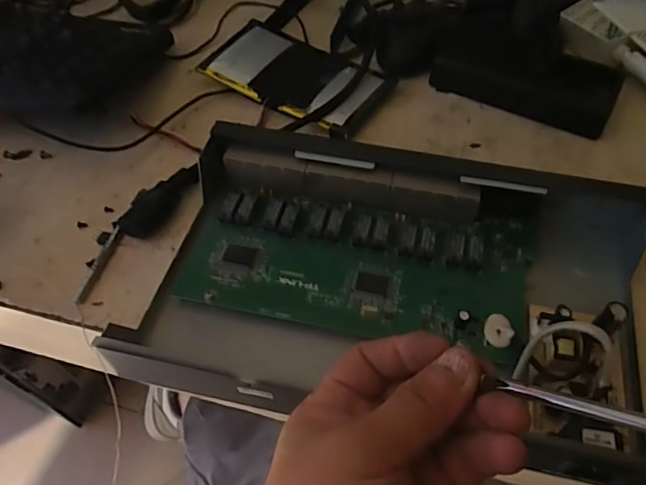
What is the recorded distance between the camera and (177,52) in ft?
1.535

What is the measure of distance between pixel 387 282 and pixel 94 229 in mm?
208

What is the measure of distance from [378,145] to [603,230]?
6.87 inches

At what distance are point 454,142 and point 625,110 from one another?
0.479ft

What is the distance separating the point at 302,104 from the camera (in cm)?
41.6

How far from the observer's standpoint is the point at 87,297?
332 mm

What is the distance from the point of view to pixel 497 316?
0.971ft

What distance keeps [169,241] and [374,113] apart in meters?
0.193

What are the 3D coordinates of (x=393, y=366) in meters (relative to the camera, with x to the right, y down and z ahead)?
(0.029, 0.051, 0.205)

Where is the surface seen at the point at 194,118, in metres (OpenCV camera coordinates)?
(-0.105, -0.101, 0.427)

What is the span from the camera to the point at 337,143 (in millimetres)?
388

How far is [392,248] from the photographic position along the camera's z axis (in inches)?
12.94

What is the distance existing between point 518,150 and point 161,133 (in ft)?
0.927

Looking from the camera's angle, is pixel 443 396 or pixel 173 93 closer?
pixel 443 396

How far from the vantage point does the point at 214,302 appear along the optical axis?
0.317 metres

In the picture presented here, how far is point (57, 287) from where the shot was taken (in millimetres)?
338

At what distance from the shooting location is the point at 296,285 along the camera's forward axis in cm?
32.0

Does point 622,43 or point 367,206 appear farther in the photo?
point 622,43

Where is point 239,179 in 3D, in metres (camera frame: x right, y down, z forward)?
(-0.057, -0.043, 0.359)

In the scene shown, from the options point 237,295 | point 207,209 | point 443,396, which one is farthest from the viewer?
point 207,209

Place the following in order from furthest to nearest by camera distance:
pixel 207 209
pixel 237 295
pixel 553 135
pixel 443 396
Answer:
pixel 553 135
pixel 207 209
pixel 237 295
pixel 443 396

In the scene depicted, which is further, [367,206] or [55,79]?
[55,79]

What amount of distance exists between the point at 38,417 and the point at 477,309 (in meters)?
1.082
